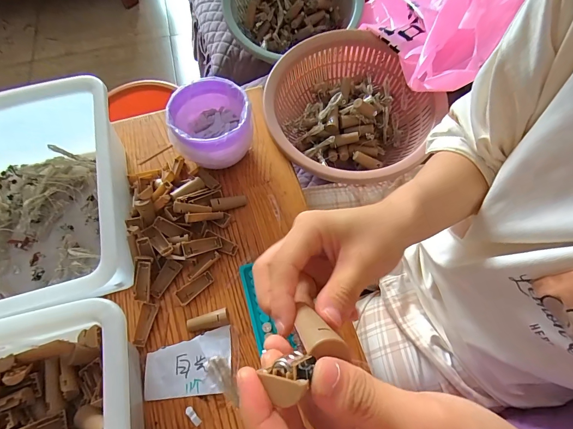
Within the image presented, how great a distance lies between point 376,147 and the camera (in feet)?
1.808

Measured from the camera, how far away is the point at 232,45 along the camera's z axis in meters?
0.724

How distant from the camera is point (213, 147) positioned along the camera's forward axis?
15.90 inches

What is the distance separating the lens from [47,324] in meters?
0.277

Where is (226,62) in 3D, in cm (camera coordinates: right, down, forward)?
(-14.0, -35.4, 73.8)

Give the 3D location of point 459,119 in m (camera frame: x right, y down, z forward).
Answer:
(0.177, -0.097, 0.324)

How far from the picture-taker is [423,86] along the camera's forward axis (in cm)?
47.2

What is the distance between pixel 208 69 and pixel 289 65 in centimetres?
31.2

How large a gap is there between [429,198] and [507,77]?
0.114m

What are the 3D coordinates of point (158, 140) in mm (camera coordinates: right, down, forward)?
(-203, -118, 504)

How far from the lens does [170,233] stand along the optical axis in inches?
16.54

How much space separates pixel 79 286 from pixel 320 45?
0.501m

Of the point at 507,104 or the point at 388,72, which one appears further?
the point at 388,72

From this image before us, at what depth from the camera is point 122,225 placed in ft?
1.334

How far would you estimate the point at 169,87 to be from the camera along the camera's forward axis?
29.63 inches

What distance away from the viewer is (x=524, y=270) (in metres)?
0.258

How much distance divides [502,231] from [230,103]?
37.6cm

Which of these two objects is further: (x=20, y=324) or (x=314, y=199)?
(x=314, y=199)

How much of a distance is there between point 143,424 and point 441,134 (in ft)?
1.491

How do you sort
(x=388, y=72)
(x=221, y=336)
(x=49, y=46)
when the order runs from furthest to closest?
(x=49, y=46)
(x=388, y=72)
(x=221, y=336)

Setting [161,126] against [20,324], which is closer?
[20,324]

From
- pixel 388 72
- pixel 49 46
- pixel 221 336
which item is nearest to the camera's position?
pixel 221 336

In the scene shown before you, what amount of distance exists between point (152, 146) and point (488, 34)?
529mm
